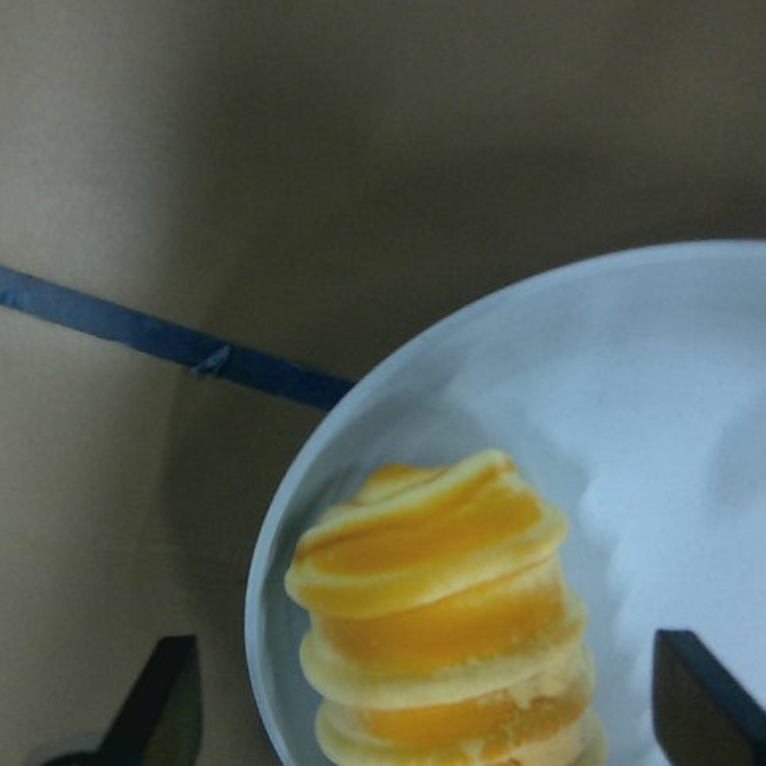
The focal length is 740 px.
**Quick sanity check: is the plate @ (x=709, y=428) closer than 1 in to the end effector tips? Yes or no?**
no

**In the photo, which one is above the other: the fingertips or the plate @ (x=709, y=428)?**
the plate @ (x=709, y=428)

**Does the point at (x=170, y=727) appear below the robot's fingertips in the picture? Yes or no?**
yes

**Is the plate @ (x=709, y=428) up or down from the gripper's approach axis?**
up

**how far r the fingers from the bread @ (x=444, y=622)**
1.0 cm

